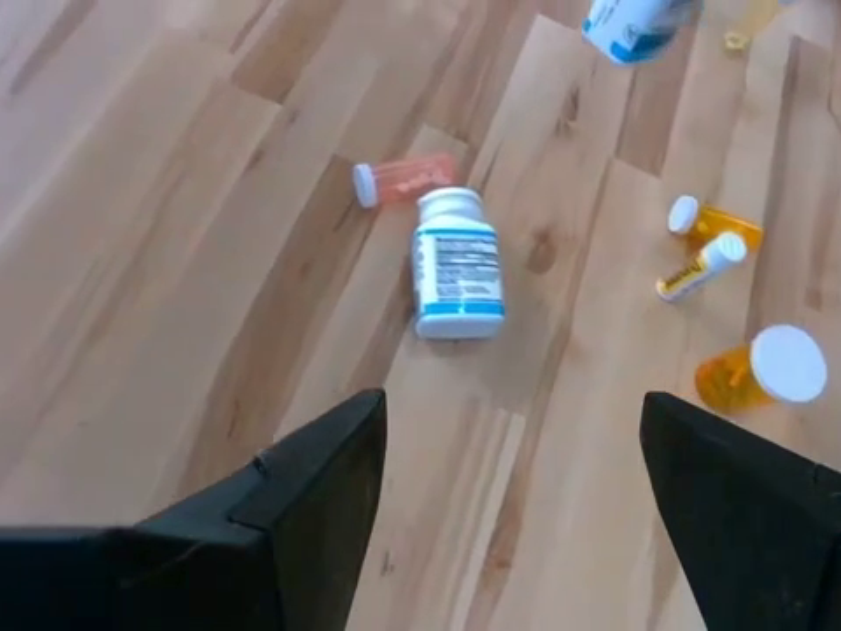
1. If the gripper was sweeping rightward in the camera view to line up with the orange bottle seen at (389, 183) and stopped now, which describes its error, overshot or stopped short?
Overshot
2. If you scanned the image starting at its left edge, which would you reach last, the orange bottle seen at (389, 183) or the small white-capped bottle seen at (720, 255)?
The small white-capped bottle
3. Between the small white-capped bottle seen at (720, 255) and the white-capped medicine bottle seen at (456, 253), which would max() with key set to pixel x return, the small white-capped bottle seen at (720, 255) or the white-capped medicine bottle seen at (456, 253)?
The small white-capped bottle
